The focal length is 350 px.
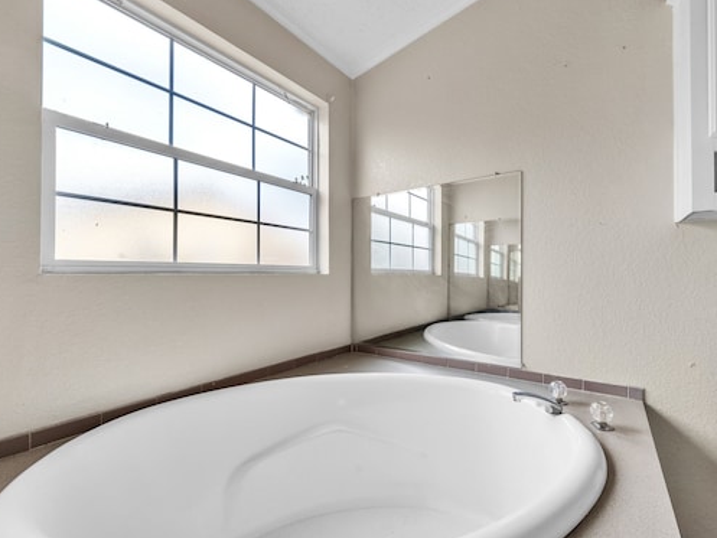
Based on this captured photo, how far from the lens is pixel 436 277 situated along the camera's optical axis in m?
1.84

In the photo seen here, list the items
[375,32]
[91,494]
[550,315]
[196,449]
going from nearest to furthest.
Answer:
1. [91,494]
2. [196,449]
3. [550,315]
4. [375,32]

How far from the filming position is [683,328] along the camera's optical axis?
1126 millimetres

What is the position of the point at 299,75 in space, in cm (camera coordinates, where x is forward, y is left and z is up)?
(179, 28, 96)

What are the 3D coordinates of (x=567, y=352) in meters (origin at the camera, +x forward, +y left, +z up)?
(1.36, -0.87, -0.35)

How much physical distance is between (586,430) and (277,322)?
1270 mm

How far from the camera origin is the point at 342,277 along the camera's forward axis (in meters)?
2.05

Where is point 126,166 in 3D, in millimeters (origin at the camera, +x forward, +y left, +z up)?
(1310, 788, 353)

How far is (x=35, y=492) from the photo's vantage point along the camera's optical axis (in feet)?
2.63

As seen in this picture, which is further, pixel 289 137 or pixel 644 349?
pixel 289 137

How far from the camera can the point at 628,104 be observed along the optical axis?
1.23 metres

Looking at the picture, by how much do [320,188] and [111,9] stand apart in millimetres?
1030

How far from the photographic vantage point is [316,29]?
1742 mm

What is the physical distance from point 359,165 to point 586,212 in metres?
1.24

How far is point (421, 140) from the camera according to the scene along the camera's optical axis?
1811 millimetres

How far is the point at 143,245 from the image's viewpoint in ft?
4.40

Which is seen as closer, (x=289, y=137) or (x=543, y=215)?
(x=543, y=215)

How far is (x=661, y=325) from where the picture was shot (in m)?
1.16

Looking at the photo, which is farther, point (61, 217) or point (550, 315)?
point (550, 315)

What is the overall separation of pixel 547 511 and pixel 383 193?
5.36 ft

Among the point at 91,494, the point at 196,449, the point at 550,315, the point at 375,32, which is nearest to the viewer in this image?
the point at 91,494

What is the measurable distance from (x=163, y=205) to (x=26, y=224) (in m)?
0.41

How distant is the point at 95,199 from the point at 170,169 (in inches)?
10.7
